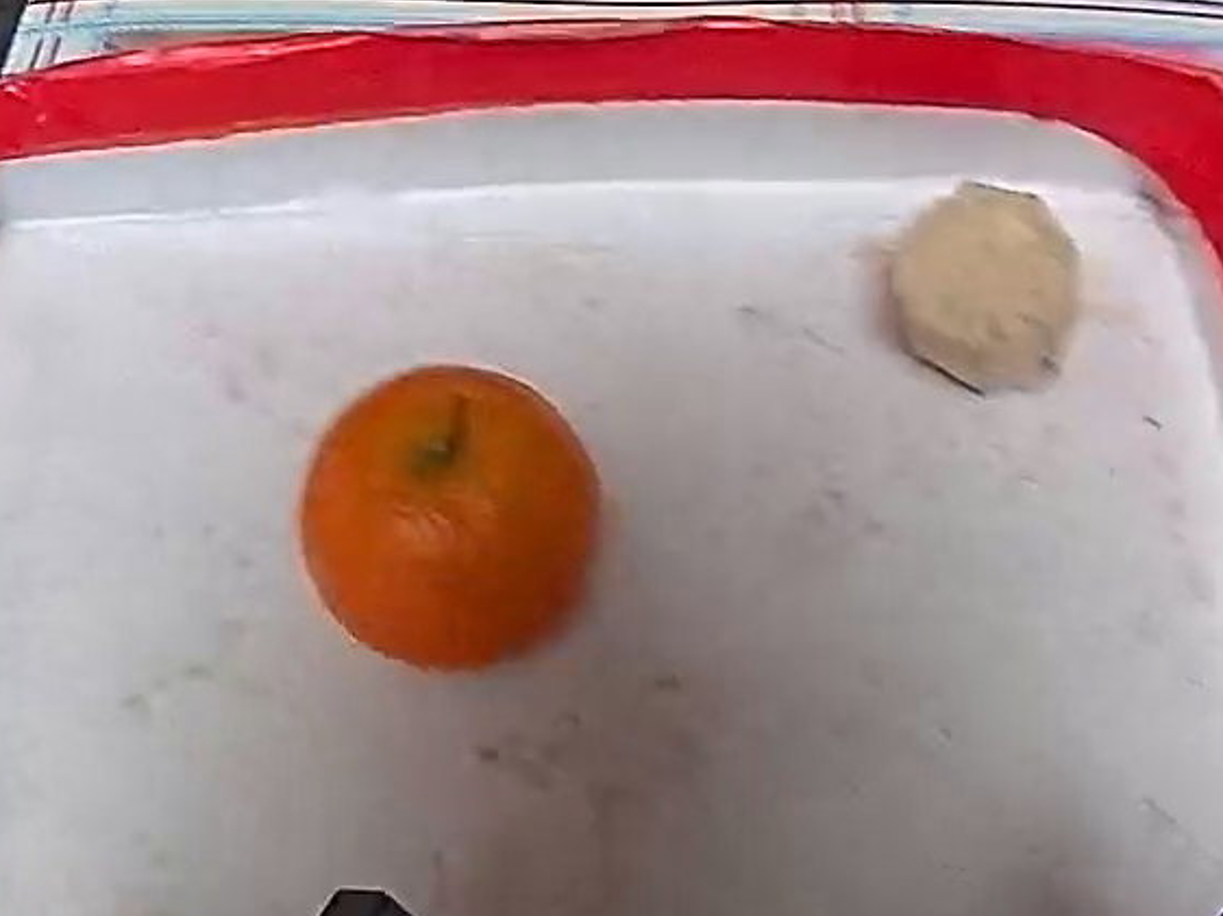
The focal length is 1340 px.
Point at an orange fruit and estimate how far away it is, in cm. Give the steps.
Location: (451, 497)
Opposite edges: (410, 664), (483, 371)
Size in the image = sqrt((483 - 410)**2 + (664 - 371)**2) = 302 px
Real size ~ 3.4 cm
Depth = focal length * real size / size in the image = 1340 * 3.4 / 302 = 15.1 cm
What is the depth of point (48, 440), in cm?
17.1
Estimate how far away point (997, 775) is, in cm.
16.9
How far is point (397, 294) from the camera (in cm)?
18.6
